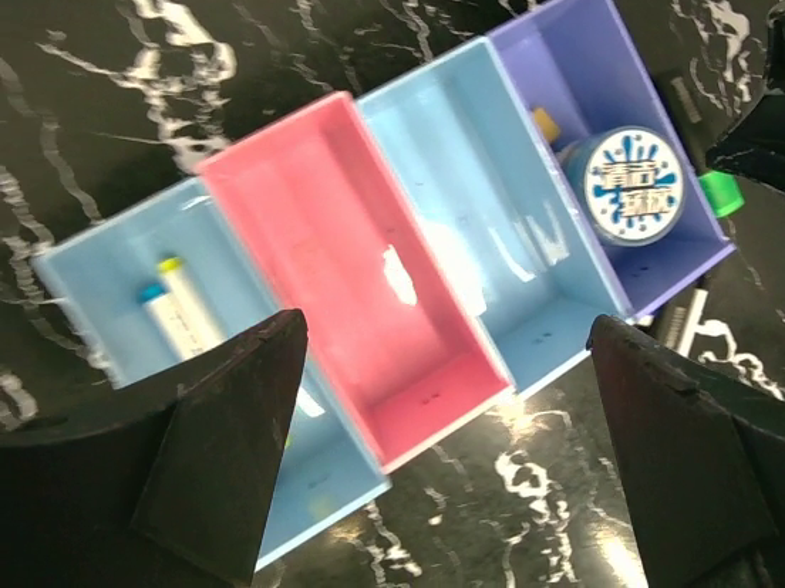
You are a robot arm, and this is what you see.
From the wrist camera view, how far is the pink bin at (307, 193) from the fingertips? About 19.6 cm from the pink bin at (307, 193).
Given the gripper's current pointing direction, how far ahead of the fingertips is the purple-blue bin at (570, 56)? 23.0 cm.
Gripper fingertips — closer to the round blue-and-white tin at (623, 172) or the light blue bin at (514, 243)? The round blue-and-white tin, it's closer.
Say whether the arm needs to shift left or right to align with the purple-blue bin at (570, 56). I'm going with right.
